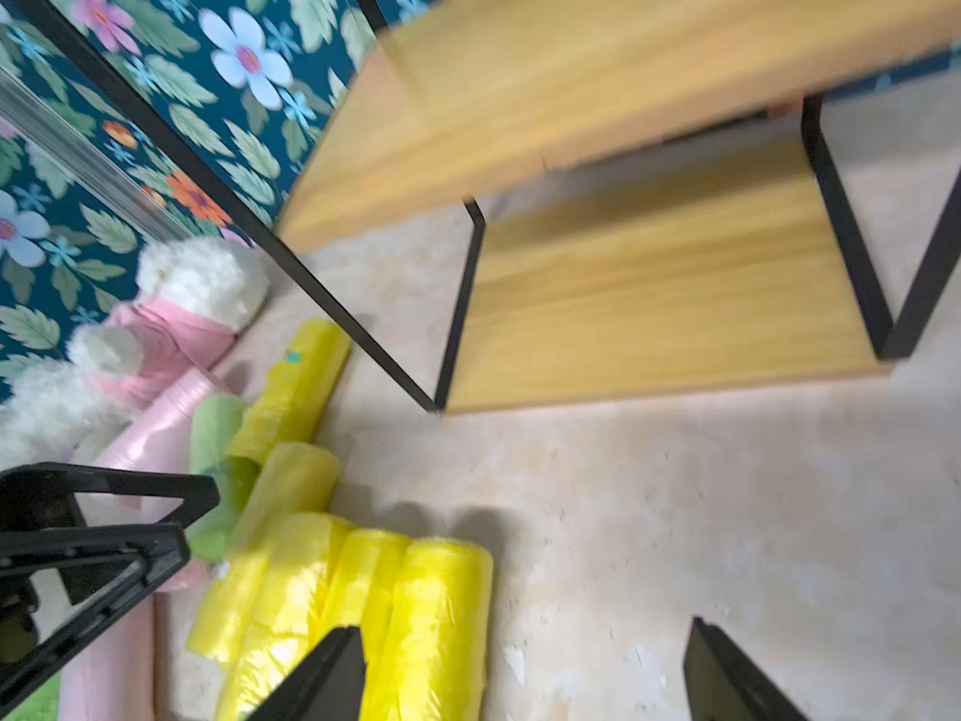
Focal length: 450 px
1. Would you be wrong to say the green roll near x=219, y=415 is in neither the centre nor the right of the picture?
no
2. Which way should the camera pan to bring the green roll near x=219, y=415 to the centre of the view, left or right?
left
